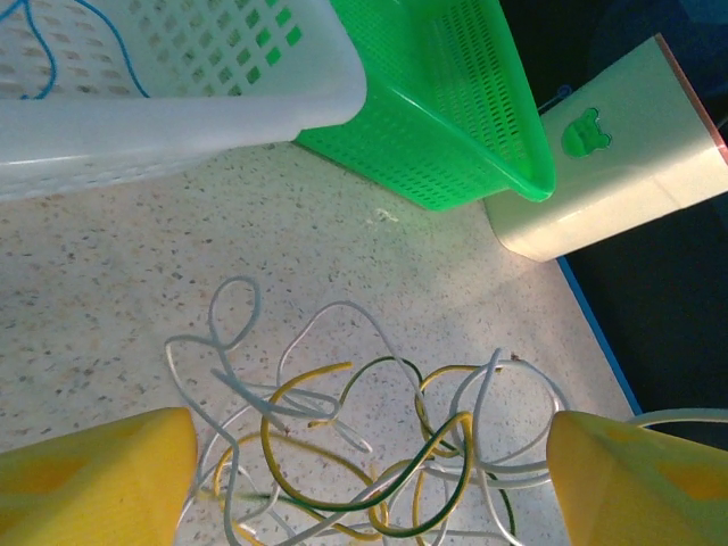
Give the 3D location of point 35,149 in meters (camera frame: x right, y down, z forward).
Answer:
(-0.069, -0.026, 0.092)

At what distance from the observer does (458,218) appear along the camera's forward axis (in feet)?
1.42

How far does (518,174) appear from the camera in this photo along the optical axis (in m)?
0.30

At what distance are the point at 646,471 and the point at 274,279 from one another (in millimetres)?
212

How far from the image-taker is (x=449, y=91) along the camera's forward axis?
0.46 meters

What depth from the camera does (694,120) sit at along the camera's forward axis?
1.134 ft

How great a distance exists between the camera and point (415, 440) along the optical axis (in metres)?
0.28

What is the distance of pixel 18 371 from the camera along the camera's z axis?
0.16 meters

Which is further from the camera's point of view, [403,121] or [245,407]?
[403,121]

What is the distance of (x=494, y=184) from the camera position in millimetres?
333

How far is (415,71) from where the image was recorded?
1.591ft

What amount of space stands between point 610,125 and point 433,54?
20.9 centimetres

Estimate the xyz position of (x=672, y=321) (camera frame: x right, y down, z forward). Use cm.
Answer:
(39.0, 6.2, 55.3)

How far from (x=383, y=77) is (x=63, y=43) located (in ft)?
0.52

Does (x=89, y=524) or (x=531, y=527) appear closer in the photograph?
(x=89, y=524)

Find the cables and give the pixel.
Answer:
[375, 438]

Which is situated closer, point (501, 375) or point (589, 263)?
point (501, 375)

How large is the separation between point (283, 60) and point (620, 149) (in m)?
0.32
